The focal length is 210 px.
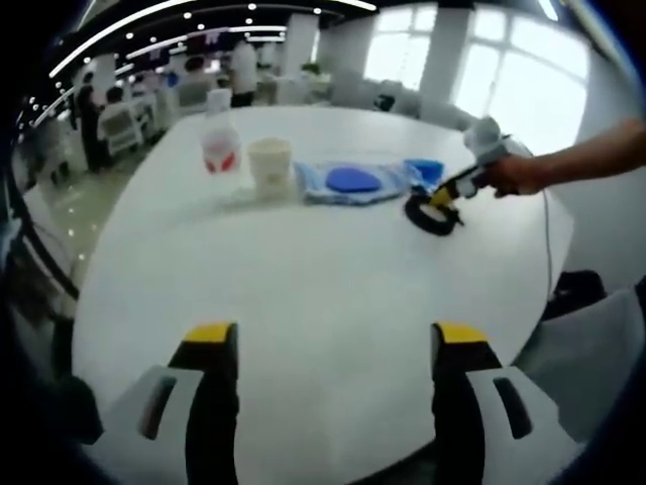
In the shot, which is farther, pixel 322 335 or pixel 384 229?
pixel 384 229

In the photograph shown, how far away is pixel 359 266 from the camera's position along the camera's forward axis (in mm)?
264

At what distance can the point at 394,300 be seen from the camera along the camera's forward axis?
234 mm

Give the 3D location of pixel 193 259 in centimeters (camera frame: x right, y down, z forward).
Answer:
(-17.4, 2.6, 22.9)

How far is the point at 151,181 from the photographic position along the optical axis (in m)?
0.33

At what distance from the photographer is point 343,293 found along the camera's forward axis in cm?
23.3

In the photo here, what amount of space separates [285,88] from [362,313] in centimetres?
309.6

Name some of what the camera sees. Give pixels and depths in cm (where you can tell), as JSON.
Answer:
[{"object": "white cup", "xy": [268, 162], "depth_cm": 28.5}, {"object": "blue disc", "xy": [350, 182], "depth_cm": 38.3}, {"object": "black cable coil", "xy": [428, 219]}, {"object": "round white table", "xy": [303, 283], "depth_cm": 23.4}, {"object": "blue wipes pack", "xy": [424, 170], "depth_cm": 44.2}, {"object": "clear bottle", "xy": [220, 147]}]

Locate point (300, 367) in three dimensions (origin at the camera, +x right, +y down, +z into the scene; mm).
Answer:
(-28, 116, 168)

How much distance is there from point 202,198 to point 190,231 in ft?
0.27

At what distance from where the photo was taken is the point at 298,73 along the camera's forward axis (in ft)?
9.31

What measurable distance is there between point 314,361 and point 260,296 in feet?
0.29

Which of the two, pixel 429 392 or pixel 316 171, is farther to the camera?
pixel 316 171

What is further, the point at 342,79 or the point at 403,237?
the point at 342,79

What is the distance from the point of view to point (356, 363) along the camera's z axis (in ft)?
0.58

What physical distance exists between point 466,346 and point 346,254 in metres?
0.20

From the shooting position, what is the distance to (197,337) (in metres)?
0.08

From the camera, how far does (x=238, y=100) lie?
2.03m
